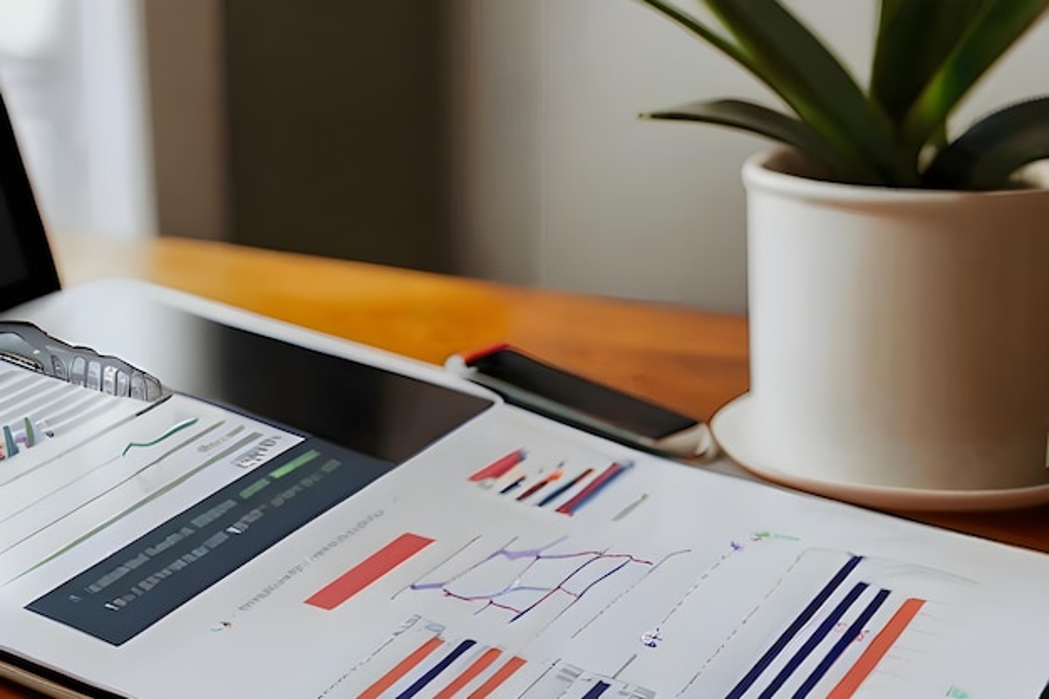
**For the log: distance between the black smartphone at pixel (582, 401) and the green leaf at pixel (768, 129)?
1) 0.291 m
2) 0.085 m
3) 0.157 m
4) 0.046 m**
3) 0.157 m

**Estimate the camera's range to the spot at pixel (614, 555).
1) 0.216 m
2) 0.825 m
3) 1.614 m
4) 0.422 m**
2) 0.825 m

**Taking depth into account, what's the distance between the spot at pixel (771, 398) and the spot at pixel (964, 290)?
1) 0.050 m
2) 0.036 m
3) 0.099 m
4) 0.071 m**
3) 0.099 m

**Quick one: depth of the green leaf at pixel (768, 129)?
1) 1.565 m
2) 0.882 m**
2) 0.882 m

